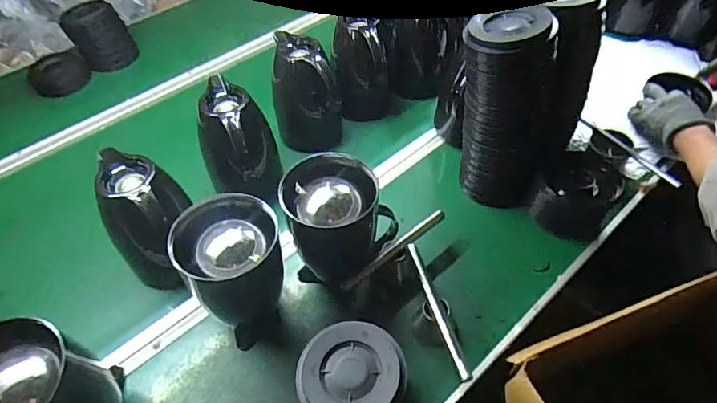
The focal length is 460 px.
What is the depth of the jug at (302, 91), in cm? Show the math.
Edge pixels: (298, 34), (312, 153)
Real span ≈ 22.7 cm
Span in pixels = √((312 - 298)² + (153 - 34)²) = 120 px
Distance from the camera = focal length × real span / span in pixels = 460 × 22.7 / 120 = 87.0 cm
